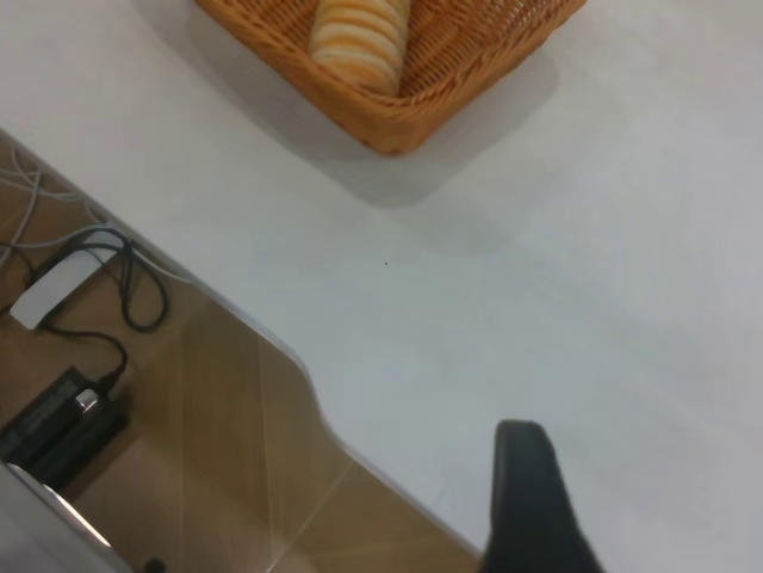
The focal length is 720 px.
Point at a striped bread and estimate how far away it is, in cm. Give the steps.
Pixel: (359, 38)
Edge pixels: (310, 39), (404, 48)
Apparent span = √((404 - 310)² + (48 - 39)²) = 94 px
Real span ≈ 6.2 cm
Distance = focal length × real span / apparent span = 720 × 6.2 / 94 = 47.5 cm
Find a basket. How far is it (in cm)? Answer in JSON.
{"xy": [465, 42], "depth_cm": 54.6}
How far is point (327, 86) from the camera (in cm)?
42.1
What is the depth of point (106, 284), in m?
1.42
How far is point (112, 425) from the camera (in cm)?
128.0
